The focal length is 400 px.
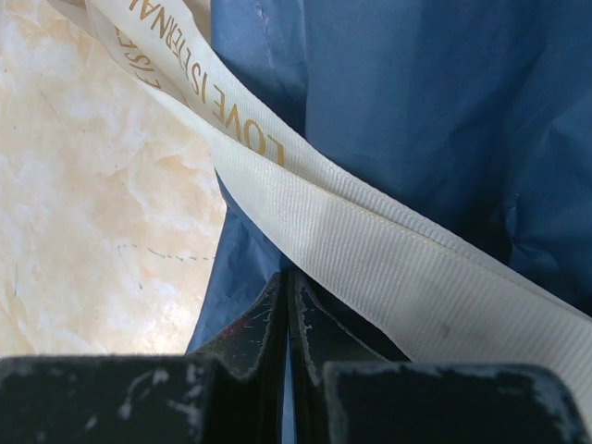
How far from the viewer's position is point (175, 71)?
15.4cm

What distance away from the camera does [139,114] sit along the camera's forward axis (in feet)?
0.572

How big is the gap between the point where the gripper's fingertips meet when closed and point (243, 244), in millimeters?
23

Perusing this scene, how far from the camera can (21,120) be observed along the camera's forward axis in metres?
0.207

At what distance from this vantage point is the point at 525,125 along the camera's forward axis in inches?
4.28

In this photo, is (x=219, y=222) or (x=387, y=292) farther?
(x=219, y=222)

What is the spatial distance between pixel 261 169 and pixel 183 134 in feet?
0.188

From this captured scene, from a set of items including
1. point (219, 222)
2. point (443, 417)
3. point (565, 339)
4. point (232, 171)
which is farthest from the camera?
point (219, 222)

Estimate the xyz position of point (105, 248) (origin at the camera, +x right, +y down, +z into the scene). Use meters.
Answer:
(-0.092, 0.013, 0.194)

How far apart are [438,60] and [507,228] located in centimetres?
5.0

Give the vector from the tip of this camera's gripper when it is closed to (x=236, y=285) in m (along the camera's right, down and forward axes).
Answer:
(-0.021, 0.004, 0.010)

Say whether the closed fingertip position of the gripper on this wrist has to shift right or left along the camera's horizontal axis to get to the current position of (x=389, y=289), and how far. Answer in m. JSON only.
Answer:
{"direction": "right", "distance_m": 0.029}

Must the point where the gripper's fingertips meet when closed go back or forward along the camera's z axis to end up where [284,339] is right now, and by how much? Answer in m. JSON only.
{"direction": "back", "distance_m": 0.046}

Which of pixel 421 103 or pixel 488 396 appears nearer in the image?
pixel 488 396

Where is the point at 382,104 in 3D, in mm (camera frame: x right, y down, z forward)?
(23, -32, 108)

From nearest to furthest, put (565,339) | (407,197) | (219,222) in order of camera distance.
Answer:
(565,339) → (407,197) → (219,222)

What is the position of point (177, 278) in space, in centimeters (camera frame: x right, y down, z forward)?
(-5.3, 2.5, 17.8)

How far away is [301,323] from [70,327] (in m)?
0.174

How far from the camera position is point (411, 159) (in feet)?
0.362

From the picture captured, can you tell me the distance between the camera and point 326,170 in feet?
0.396

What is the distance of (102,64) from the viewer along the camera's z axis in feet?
0.586

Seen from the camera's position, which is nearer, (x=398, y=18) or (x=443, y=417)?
(x=443, y=417)

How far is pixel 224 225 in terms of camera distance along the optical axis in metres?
0.163

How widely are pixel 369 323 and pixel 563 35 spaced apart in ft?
0.307

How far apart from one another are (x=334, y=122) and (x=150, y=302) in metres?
0.124

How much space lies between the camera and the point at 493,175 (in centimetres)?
11.4

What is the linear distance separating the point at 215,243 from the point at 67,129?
0.098 m
